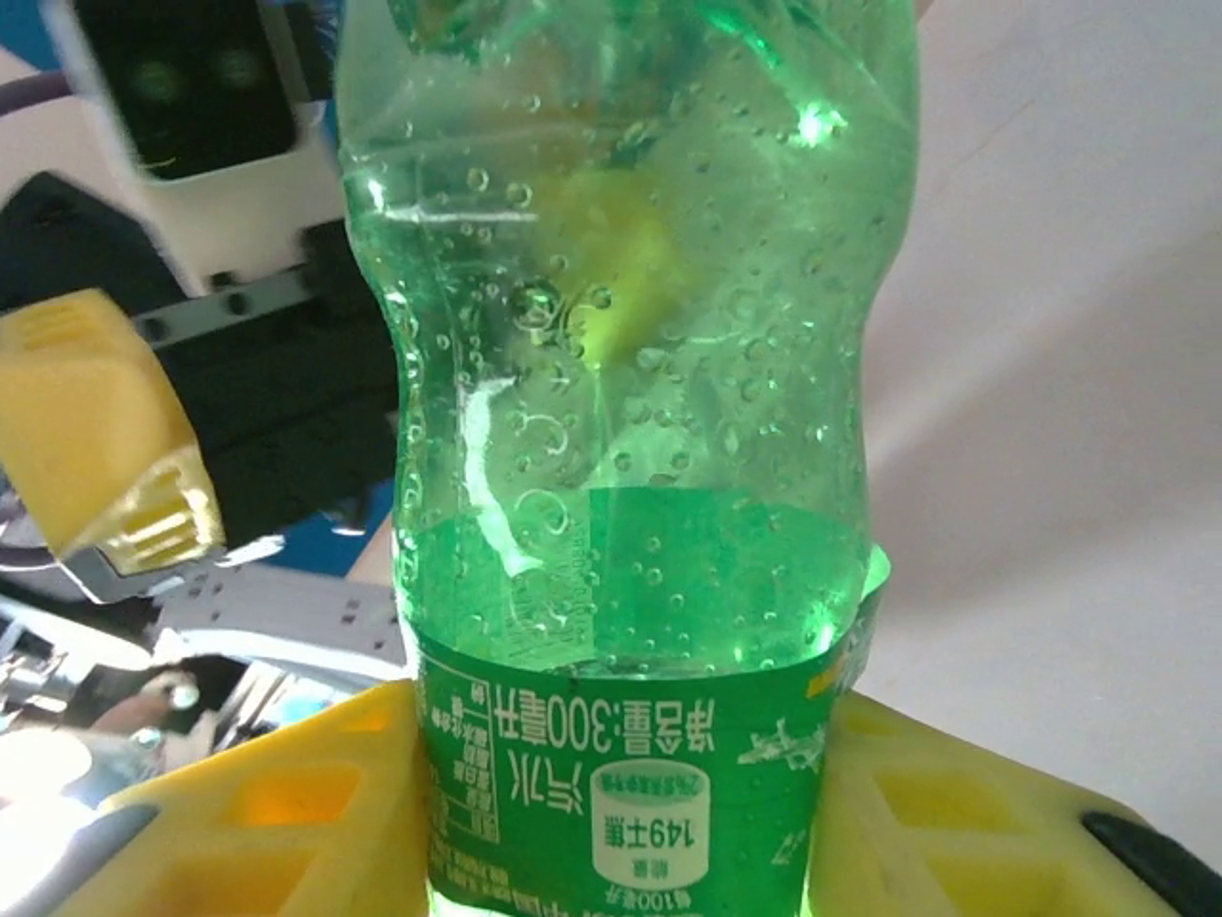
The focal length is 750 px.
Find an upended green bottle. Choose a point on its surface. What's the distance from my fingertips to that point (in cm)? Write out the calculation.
Where the fingertips would meet: pixel (618, 727), depth ≈ 9.4 cm
Upended green bottle: pixel (631, 209), depth ≈ 6.9 cm
Forward = object depth - fingertip depth = 6.9 - 9.4 = -2.5 cm
Right of the fingertips ≈ 0.1 cm
Down from the fingertips ≈ -5.7 cm
Total distance = sqrt(forward^2 + right^2 + down^2) = sqrt((-2.5)^2 + 0.1^2 + (-5.7)^2) = 6.2 cm
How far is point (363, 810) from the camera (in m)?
0.07
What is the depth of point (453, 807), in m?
0.07
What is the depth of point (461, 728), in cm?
7.2
